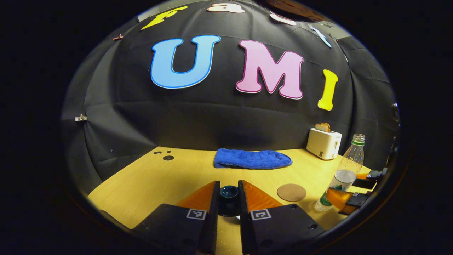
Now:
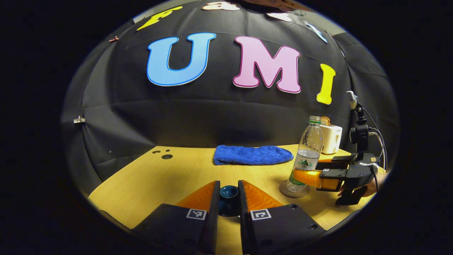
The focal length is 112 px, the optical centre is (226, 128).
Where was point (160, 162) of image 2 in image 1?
[162, 162]
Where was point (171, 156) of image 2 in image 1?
[172, 157]
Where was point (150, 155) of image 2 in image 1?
[151, 156]
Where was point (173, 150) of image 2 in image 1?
[174, 151]
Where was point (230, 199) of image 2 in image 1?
on the gripper
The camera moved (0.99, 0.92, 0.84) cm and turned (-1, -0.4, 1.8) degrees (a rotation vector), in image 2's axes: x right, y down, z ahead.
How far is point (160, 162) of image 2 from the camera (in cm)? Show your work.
In image 1: (162, 162)
Lens distortion: too large to triangulate
Depth ≈ 36.2 cm
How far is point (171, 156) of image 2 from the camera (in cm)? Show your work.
In image 1: (172, 157)
Lens distortion: too large to triangulate
Depth ≈ 42.2 cm
